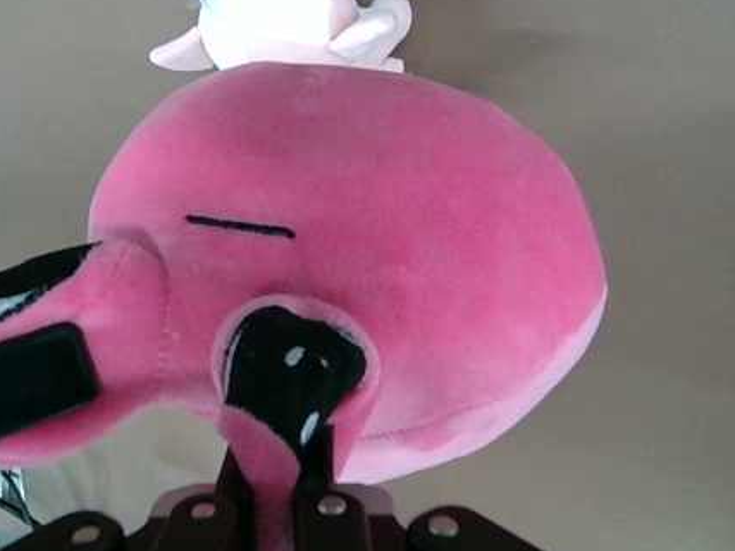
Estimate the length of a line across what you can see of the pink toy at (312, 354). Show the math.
Physical size ≈ 11.8 cm
Edge pixels: (123, 148), (418, 469)
Size in the image = √((418 - 123)² + (469 - 148)²) = 436 px
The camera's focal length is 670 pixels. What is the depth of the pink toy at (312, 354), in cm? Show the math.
Distance from the camera = focal length · physical size / size in the image = 670 · 11.8 / 436 = 18.1 cm
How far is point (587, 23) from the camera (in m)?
0.48
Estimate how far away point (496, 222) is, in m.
0.18
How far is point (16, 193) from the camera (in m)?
0.78
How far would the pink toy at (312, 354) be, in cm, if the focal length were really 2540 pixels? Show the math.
Distance from the camera = focal length · physical size / size in the image = 2540 · 11.8 / 436 = 68.7 cm
